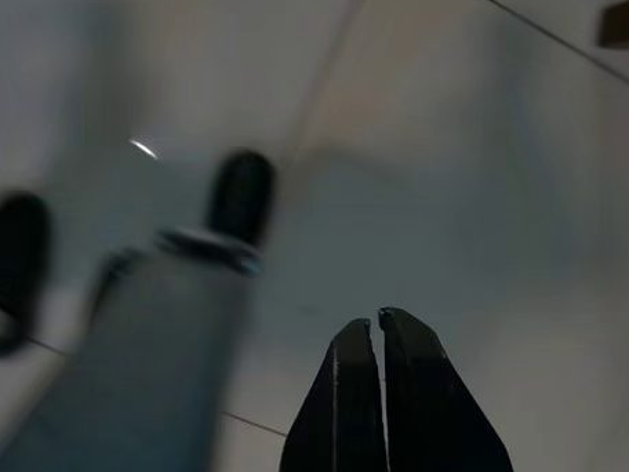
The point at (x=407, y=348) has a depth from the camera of 8.4 cm.
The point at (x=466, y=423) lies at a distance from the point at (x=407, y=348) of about 1.4 cm.
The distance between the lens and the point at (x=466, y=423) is 7.5 cm.
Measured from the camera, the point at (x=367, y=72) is 62.6 cm away.
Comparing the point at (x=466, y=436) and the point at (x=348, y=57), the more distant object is the point at (x=348, y=57).
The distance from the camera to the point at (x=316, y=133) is 62.9 cm.
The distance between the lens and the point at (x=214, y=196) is 62.0 cm.
